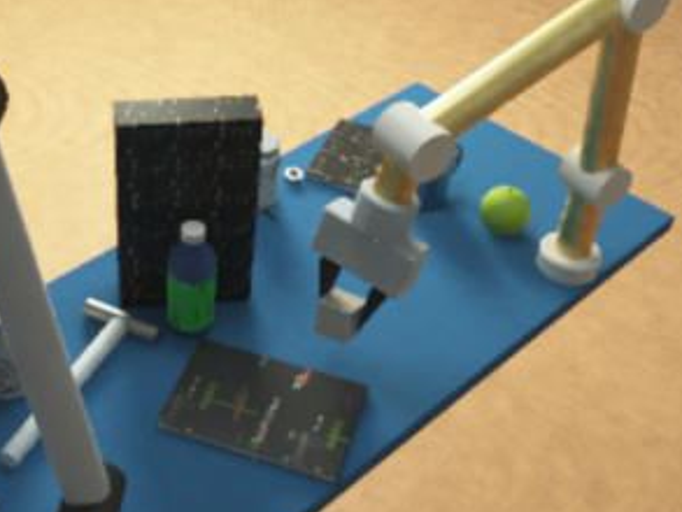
The distance between the lens and the box @ (x=185, y=185) is 139 cm.
The book @ (x=345, y=157) and the box @ (x=185, y=185) are 47 cm apart.
The estimated depth of the hammer @ (x=87, y=364) from the camera is 139 cm.
For the book @ (x=345, y=157) versus pixel (x=301, y=366), closer to the camera is pixel (x=301, y=366).
Along the camera's viewing axis, pixel (x=192, y=280) is 140 cm out.
The camera sees pixel (x=599, y=352) at a depth of 288 cm.
The range from the camera to pixel (x=429, y=275) is 162 cm.
Pixel (x=161, y=287) and the hammer @ (x=87, y=364) sit about 16 cm from each other.
